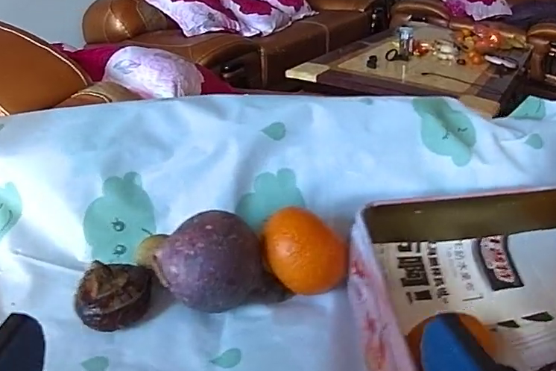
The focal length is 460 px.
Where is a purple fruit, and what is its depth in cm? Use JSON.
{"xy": [209, 261], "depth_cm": 20.2}
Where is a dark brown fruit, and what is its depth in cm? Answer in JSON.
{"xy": [114, 291], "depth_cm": 21.5}
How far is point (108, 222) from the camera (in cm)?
27.2
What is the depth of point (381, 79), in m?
1.517
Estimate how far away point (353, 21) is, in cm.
297.7
